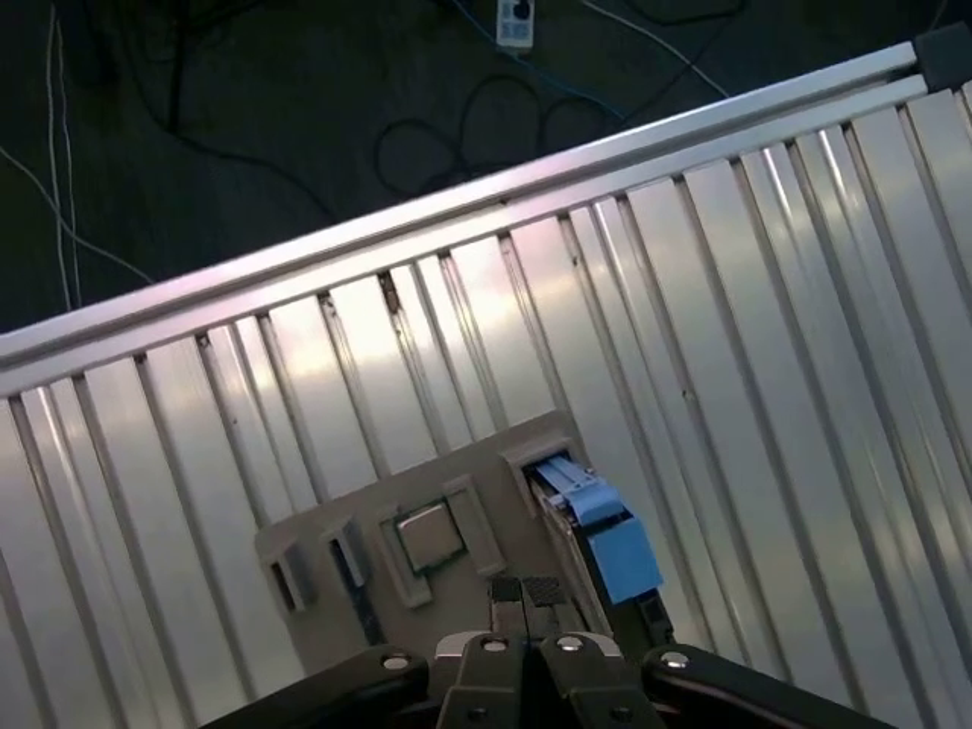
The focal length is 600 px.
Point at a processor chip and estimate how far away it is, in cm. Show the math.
Pixel: (427, 535)
Edges: (419, 511), (441, 563)
Span in the image = √((441 - 419)² + (563 - 511)²) = 56 px
True span ≈ 3.3 cm
Depth = focal length · true span / span in the image = 600 · 3.3 / 56 = 35.4 cm
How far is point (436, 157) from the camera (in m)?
1.221
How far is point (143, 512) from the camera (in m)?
0.368
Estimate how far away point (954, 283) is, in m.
0.392
